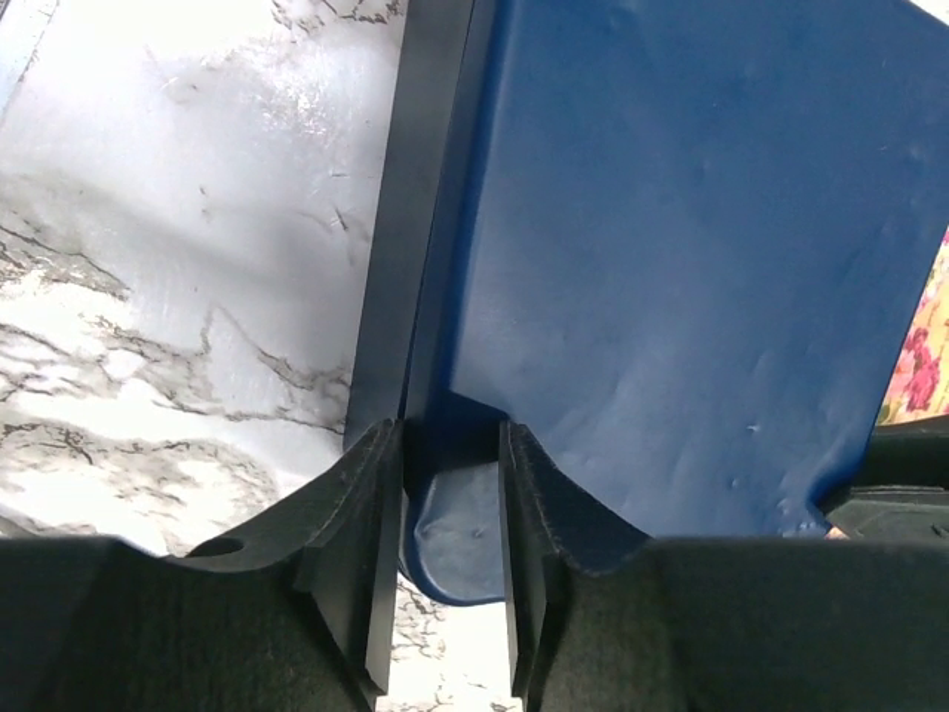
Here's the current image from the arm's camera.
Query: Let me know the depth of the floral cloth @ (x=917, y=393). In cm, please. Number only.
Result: 34.7
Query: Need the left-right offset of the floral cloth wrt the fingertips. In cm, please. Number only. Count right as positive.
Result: 27.1
